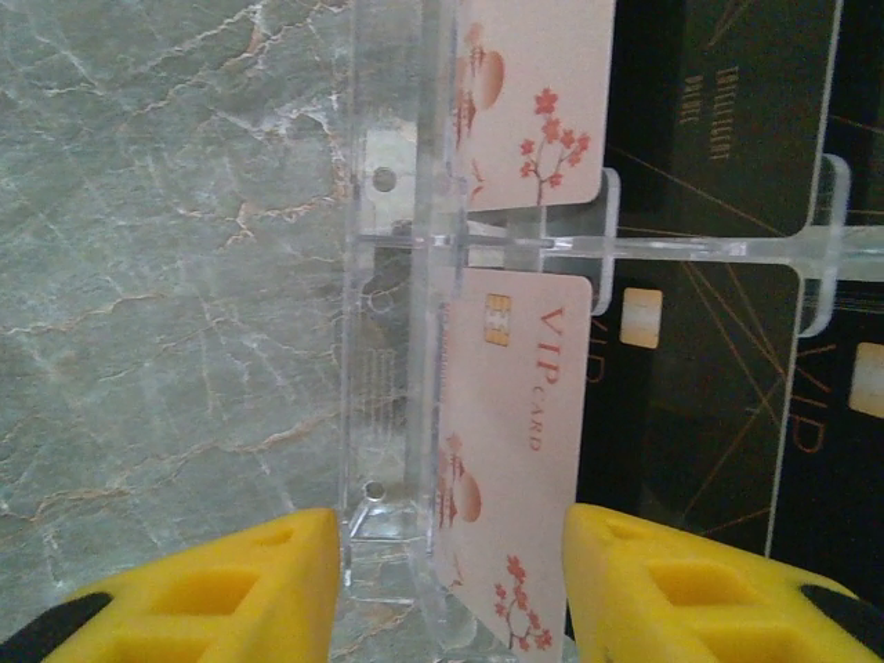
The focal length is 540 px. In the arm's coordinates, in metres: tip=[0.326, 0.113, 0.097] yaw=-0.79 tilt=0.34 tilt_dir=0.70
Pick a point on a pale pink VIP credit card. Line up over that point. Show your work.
Pale pink VIP credit card: at (517, 330)
Going straight down, the gripper lands at: (444, 442)
Error right in the image ≈ 0.016 m
Error up in the image ≈ 0.032 m
Image right, in the arm's axes = (cos(yaw), sin(yaw)) = (cos(-0.79), sin(-0.79)) = (0.704, -0.710)
Image up, in the arm's axes = (-sin(yaw), cos(yaw)) = (0.710, 0.704)
Move = error right × image right + error up × image up = 0.016 × (0.704, -0.710) + 0.032 × (0.710, 0.704) = (0.034, 0.011) m
Goal = tip + move = (0.326, 0.113) + (0.034, 0.011) = (0.360, 0.124) m
Length of the move = √(0.034² + 0.011²) = 0.036 m
Lined up already (within 0.02 m)? 0.036 ≥ 0.02, so no
